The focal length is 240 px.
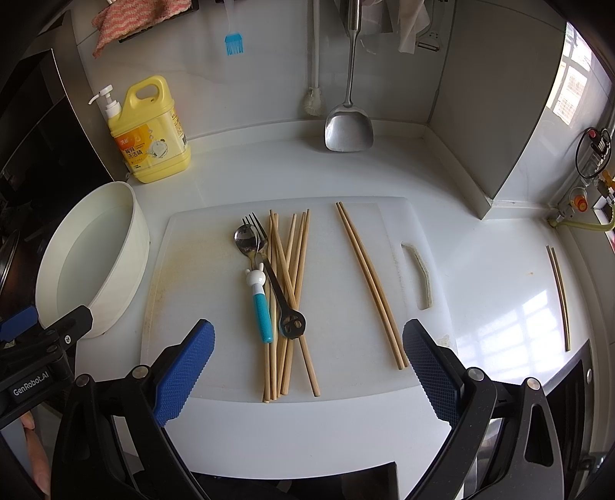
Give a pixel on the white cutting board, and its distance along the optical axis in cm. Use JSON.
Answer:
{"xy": [215, 269], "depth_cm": 28.6}

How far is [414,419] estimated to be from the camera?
0.196 metres

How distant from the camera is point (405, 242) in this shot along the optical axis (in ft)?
0.999

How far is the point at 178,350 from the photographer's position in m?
0.079

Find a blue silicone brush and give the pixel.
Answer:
(234, 43)

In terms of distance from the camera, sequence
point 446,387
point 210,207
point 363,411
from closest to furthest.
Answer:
point 446,387 < point 363,411 < point 210,207

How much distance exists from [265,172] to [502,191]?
431mm

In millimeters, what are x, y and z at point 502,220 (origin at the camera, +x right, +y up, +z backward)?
(378, 82, -344)

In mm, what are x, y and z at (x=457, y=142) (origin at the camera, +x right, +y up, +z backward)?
(304, 246, -366)

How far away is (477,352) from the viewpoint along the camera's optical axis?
0.760ft

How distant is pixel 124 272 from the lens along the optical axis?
0.236 meters

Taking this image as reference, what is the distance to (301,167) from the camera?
1.304ft

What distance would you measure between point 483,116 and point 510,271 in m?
0.279

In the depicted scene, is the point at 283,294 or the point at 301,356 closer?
the point at 301,356

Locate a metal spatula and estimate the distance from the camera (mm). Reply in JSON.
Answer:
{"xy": [350, 130], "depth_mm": 383}

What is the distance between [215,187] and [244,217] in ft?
0.363

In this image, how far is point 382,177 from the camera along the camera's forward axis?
38.5cm

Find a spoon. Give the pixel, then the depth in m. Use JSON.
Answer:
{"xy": [246, 237], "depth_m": 0.291}

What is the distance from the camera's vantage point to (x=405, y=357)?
22.7cm

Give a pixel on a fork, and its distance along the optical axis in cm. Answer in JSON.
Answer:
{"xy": [268, 261], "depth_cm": 27.9}

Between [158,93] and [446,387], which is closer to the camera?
[446,387]

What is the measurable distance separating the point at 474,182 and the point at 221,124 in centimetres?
51.5
